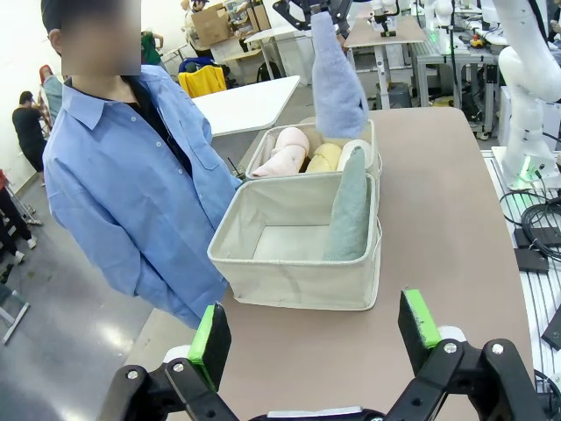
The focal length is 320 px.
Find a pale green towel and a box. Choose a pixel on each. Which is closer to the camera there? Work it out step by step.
Pale green towel: at (347, 239), depth ≈ 53.6 cm
Box: at (211, 24), depth ≈ 335.6 cm
Depths: 53.6 < 335.6
Answer: pale green towel
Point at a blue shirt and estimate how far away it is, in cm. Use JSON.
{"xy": [143, 219], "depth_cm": 64.5}
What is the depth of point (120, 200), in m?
0.59
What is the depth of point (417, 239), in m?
0.61
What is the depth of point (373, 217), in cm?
50.7
